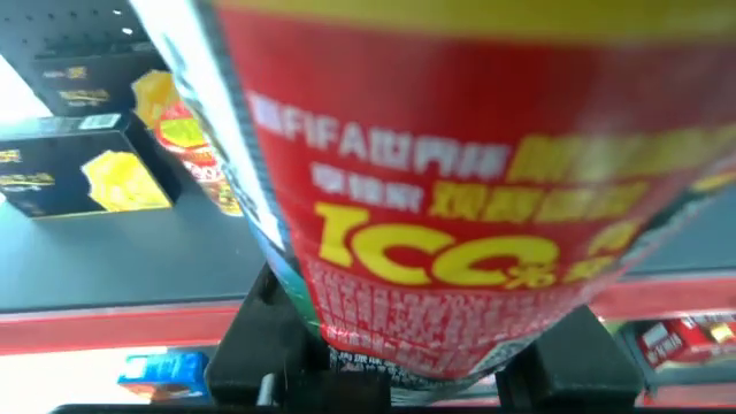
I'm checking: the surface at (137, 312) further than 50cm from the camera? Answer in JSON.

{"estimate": false}

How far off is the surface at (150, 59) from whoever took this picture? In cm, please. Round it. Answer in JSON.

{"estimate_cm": 43}

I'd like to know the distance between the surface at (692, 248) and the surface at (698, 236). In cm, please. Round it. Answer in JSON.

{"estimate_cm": 2}

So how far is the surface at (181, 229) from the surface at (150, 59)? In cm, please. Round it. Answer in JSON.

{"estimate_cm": 20}

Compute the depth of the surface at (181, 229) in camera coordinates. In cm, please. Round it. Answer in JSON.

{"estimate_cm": 39}

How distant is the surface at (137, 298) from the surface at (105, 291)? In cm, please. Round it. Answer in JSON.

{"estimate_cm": 3}

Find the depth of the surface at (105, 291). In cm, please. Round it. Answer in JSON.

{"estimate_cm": 35}

